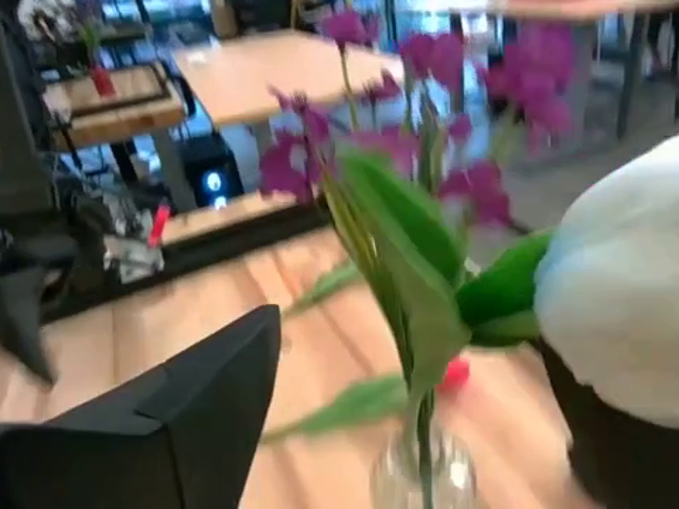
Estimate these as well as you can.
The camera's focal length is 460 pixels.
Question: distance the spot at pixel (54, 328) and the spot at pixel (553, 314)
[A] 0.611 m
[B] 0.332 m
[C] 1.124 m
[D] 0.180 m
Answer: A

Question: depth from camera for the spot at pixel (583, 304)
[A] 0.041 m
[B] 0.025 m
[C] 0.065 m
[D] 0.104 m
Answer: C

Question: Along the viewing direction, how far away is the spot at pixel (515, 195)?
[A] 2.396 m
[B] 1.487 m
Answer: A

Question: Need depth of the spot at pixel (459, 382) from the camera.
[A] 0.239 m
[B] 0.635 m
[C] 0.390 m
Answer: C

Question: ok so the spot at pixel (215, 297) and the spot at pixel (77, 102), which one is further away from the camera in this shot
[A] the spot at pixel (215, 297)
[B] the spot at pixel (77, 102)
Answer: B

